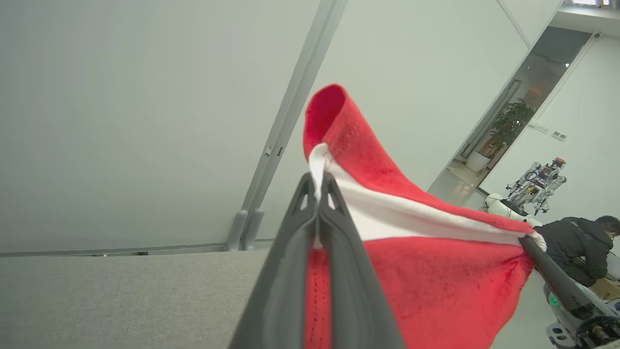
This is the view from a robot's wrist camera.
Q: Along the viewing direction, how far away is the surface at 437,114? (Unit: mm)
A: 819 mm
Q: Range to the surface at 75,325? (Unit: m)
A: 0.275 m
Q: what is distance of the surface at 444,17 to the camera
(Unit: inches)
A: 23.5 in
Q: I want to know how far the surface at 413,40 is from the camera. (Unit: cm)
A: 60.4 cm
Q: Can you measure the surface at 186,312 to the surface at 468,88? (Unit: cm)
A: 99.8 cm
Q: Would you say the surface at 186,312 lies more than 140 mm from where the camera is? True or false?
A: True
